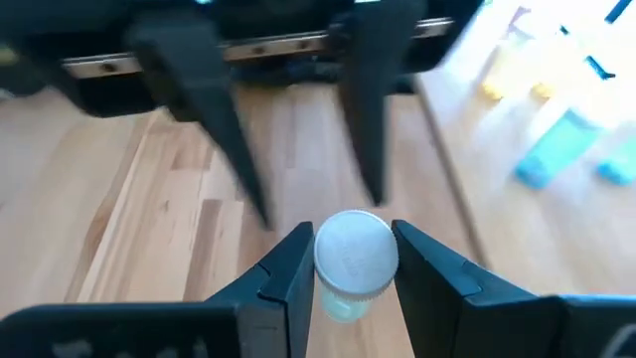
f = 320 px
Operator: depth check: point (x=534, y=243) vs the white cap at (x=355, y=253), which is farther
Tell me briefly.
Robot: Of the two, point (x=534, y=243) and the white cap at (x=355, y=253), the farther is point (x=534, y=243).
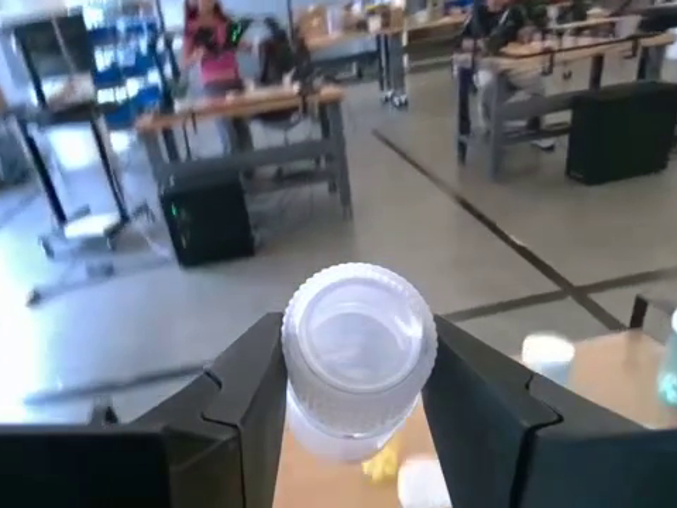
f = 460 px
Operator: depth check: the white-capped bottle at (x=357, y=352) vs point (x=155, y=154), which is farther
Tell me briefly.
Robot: Of the two, the white-capped bottle at (x=357, y=352) and point (x=155, y=154), the farther is point (x=155, y=154).
